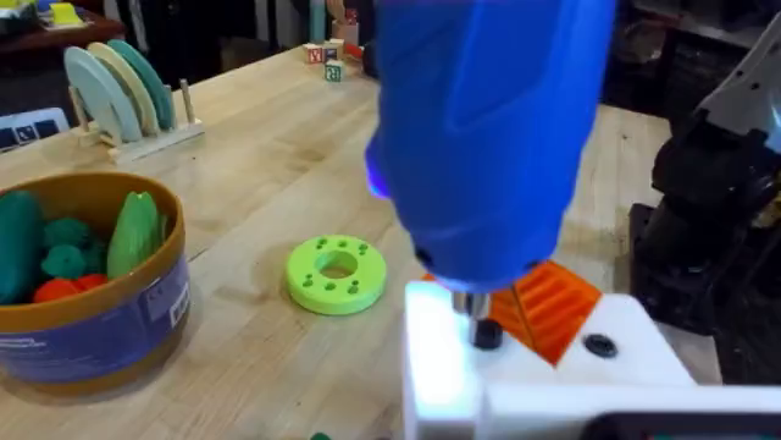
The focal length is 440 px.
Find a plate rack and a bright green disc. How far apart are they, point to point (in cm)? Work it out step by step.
Plate rack: pixel (156, 143), depth ~ 55.2 cm
Bright green disc: pixel (336, 271), depth ~ 40.5 cm
Offset in the image plane ~ 27.9 cm
Depth offset = 55.2 - 40.5 = 14.7 cm
Distance = sqrt(offset in the image plane**2 + depth offset**2) = sqrt(27.9**2 + 14.7**2) = 31.5 cm
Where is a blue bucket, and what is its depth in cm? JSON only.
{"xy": [86, 304], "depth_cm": 23.8}
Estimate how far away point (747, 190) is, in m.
0.361
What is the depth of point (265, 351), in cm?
33.2
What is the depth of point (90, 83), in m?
0.488
